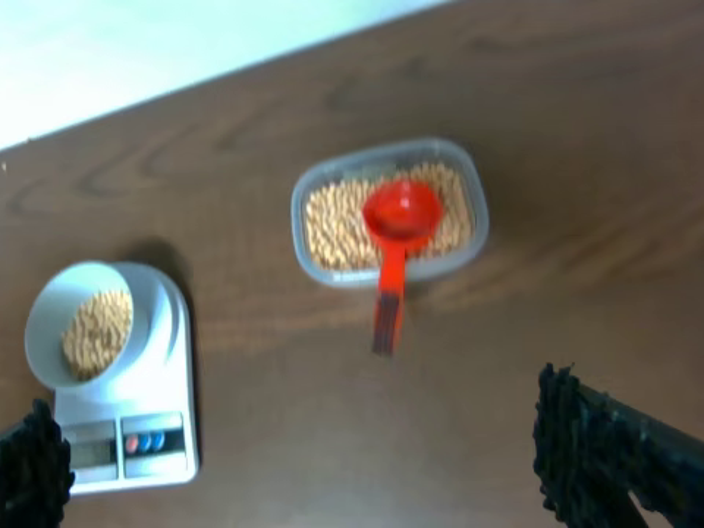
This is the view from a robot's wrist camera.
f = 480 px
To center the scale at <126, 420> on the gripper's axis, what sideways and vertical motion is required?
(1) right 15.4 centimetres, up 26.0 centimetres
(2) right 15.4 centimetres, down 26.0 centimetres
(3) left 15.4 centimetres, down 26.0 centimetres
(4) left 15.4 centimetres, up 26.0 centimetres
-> 3
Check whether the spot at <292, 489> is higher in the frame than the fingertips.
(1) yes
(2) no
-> 2
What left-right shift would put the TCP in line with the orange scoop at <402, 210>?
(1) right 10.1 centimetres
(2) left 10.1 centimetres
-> 1
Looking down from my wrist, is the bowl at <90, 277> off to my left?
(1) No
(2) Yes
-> 2
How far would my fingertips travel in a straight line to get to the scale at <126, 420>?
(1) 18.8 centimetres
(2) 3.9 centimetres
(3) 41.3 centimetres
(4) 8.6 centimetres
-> 3
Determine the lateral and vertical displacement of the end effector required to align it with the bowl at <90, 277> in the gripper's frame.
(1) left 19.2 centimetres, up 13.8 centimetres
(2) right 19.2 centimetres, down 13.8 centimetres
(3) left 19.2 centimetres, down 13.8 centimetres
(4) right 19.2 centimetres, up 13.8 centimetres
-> 3
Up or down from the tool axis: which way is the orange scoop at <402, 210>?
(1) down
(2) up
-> 1
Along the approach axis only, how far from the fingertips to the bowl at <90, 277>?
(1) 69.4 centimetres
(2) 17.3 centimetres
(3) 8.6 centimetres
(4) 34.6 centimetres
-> 4
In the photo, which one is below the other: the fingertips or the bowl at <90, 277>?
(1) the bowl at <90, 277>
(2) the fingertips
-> 2
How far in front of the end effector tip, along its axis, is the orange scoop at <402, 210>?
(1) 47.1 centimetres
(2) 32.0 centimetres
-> 2
